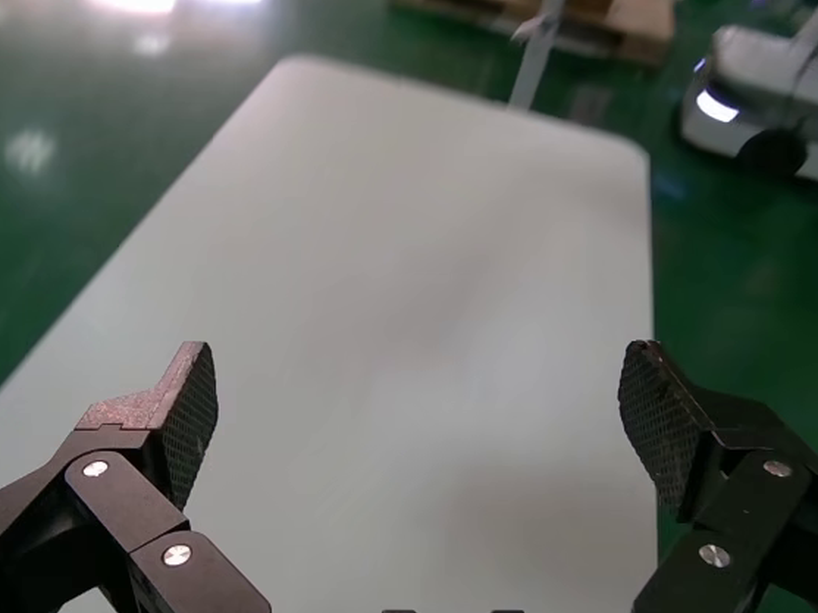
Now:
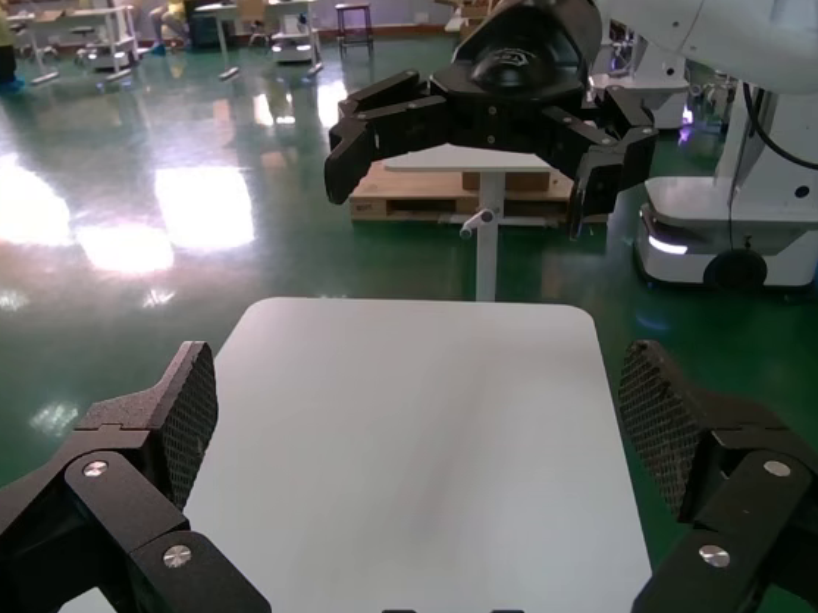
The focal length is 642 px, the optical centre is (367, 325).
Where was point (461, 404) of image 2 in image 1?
[492, 224]
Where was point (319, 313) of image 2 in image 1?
[355, 91]
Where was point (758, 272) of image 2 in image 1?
[796, 159]
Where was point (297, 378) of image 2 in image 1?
[323, 157]
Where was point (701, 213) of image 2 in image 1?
[764, 80]
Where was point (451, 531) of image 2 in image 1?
[462, 348]
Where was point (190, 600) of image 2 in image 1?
on the gripper
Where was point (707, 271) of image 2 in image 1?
[745, 146]
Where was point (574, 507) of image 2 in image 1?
[587, 351]
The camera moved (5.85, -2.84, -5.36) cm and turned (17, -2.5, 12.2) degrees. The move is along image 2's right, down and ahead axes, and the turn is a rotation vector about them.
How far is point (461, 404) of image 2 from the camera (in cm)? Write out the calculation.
Match in image 1: (492, 224)
Lens distortion: small
Without the rotation = (492, 224) rotated by (-17, 2.5, -12.2) degrees = (516, 387)
Disparity in x = 516 - 461 = 55 px
Pixels from centre = 516 - 367 = 149 px
Depth = (focal length * move right - pixels from centre * move ahead) / disparity = (642 * 5.85 - 149 * (-5.36)) / 55 = (3755.7 - (-798.64)) / 55 = 4554.34 / 55 = 82.8 cm
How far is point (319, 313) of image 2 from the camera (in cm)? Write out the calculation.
Match in image 1: (355, 91)
Lens distortion: small
Without the rotation = (355, 91) rotated by (-17, 2.5, -12.2) degrees = (356, 294)
Disparity in x = 356 - 319 = 37 px
Pixels from centre = 356 - 367 = -11 px
Depth = (focal length * move right - pixels from centre * move ahead) / disparity = (642 * 5.85 - (-11) * (-5.36)) / 37 = (3755.7 - 58.96) / 37 = 3696.74 / 37 = 99.9 cm
